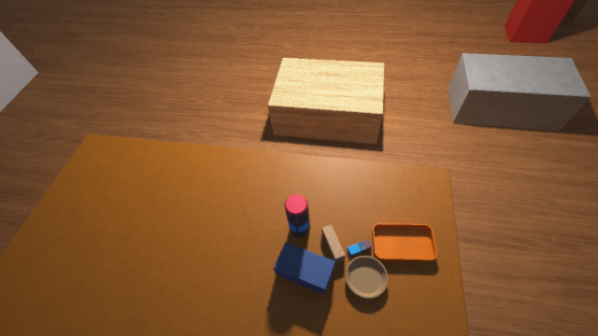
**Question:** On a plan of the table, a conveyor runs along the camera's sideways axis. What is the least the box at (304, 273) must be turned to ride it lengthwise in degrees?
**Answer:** 23°

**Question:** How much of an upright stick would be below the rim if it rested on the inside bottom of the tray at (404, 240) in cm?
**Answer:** 1.7 centimetres

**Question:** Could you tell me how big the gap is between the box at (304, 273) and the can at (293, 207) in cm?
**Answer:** 3.6 centimetres

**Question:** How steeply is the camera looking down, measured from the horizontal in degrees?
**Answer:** 55°

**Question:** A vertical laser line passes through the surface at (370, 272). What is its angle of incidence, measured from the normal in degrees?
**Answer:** 0°

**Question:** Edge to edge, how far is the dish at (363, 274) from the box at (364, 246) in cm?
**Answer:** 1.2 centimetres

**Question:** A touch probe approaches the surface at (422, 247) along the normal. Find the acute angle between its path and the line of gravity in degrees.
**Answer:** 0°

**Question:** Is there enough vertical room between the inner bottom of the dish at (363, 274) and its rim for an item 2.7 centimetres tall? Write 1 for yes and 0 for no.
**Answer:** 0

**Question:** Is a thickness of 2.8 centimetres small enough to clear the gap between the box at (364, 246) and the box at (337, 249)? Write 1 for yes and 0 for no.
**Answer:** 0

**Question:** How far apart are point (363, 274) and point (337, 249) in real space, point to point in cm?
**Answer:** 8.0 centimetres

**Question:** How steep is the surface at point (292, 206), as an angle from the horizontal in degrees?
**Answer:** 2°

